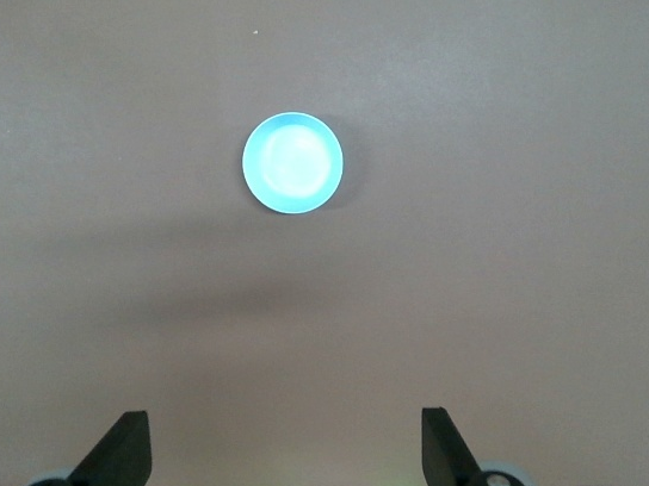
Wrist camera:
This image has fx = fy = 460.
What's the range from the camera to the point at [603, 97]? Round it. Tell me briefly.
The z-distance from the camera to the point at [603, 97] is 57 centimeters.
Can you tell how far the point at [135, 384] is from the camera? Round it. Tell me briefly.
The distance between the lens and the point at [135, 384] is 66 centimeters.
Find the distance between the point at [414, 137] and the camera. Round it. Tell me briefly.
Along the camera's viewing axis, the point at [414, 137] is 58 centimeters out.
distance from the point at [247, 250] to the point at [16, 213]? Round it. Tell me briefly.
Taking depth into account, the point at [247, 250] and the point at [16, 213] are 32 centimeters apart.
